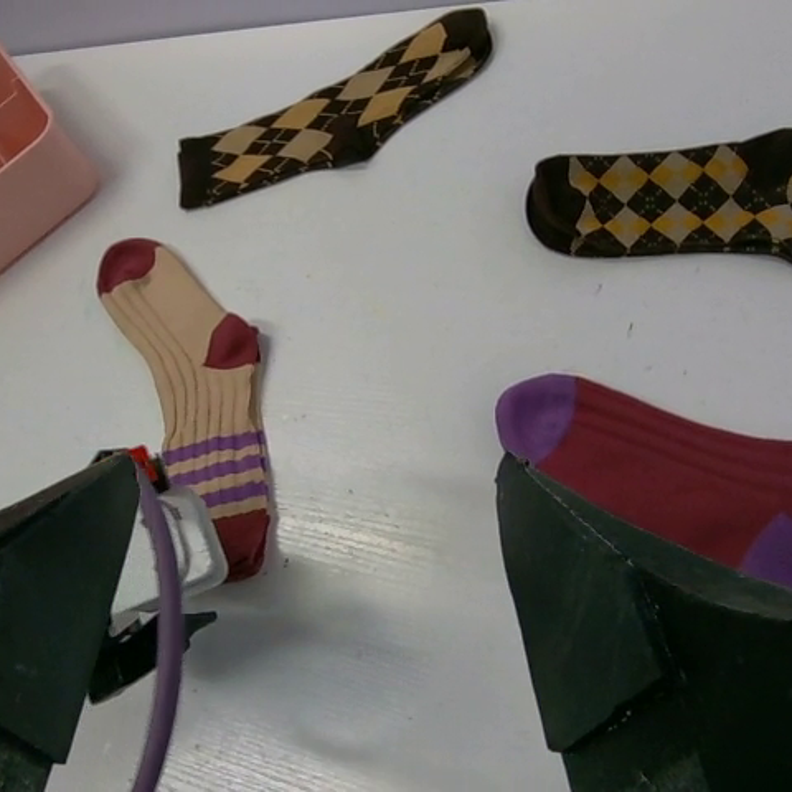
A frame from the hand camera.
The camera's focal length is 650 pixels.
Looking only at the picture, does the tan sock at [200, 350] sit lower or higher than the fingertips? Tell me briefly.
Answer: The tan sock at [200, 350] is higher in the picture.
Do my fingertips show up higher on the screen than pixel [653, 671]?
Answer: Yes.
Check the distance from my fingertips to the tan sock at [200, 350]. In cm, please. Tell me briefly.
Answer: About 37.5 centimeters from the tan sock at [200, 350].
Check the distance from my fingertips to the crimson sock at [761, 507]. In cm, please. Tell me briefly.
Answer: About 31.2 centimeters from the crimson sock at [761, 507].
